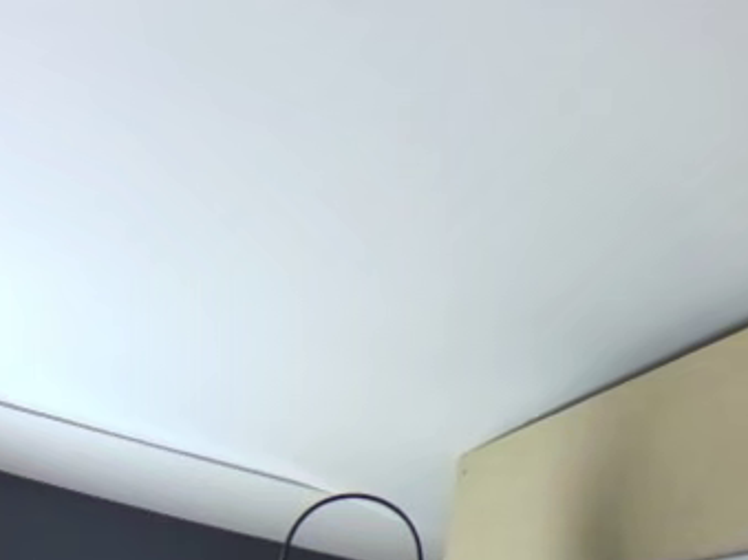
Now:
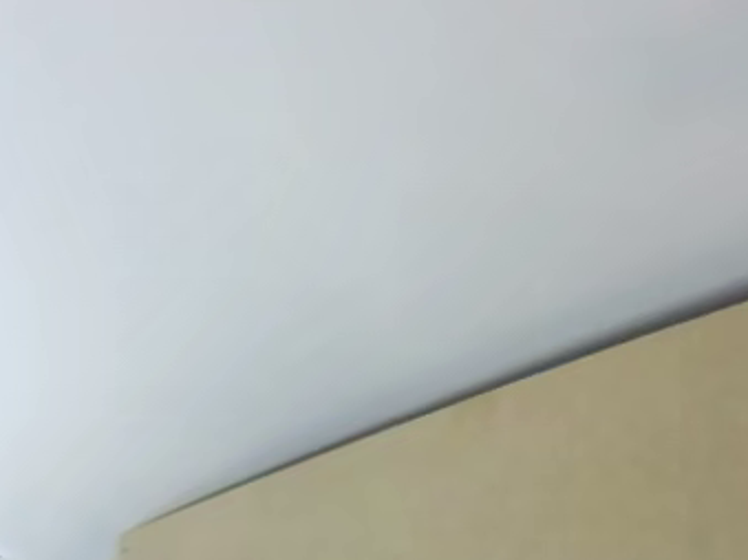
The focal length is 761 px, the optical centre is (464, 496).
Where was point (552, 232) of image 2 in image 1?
out of view
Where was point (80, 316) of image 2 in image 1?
[408, 253]
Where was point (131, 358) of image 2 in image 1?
[465, 287]
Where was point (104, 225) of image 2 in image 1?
[425, 163]
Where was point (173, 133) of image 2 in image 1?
[485, 64]
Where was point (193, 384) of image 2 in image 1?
[531, 306]
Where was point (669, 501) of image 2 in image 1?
out of view
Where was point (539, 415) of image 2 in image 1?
out of view
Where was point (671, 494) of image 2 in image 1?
out of view
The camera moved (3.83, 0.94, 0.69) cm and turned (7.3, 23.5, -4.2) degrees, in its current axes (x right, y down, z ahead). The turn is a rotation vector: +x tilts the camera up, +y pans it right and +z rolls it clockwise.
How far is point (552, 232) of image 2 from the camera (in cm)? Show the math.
In image 1: out of view, so can't triangulate
Depth by eye ≈ 46.7 cm
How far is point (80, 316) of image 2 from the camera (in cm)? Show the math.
In image 1: (408, 253)
Lens distortion: too large to triangulate
Depth by eye ≈ 55.5 cm
